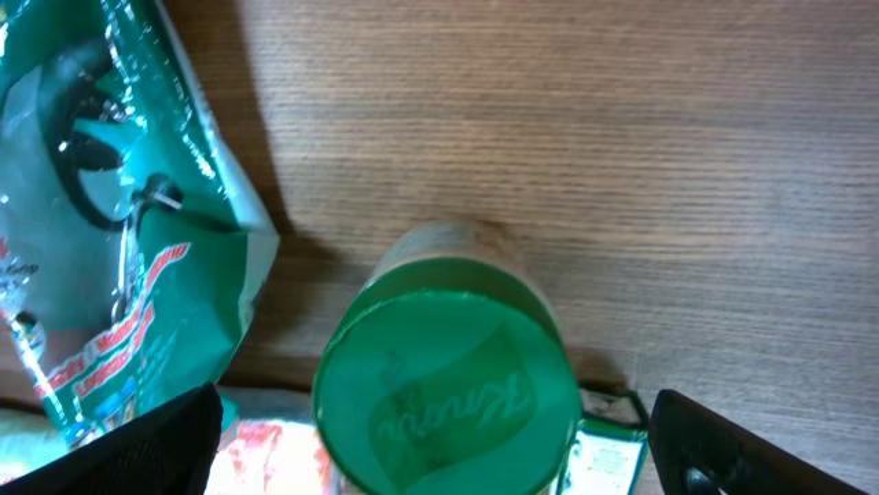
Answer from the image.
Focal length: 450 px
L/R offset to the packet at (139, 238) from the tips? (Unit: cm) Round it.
Around 12 cm to the left.

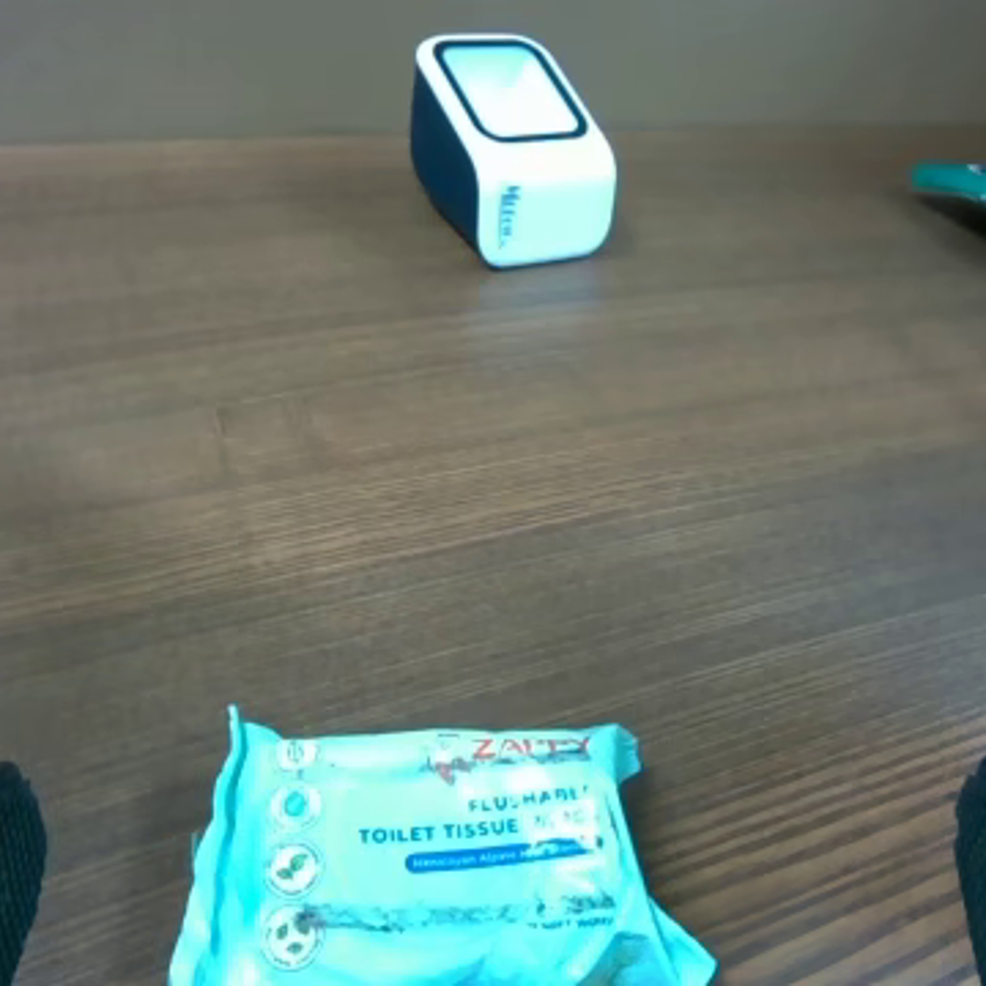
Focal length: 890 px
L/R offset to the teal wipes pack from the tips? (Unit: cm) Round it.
Around 2 cm to the left.

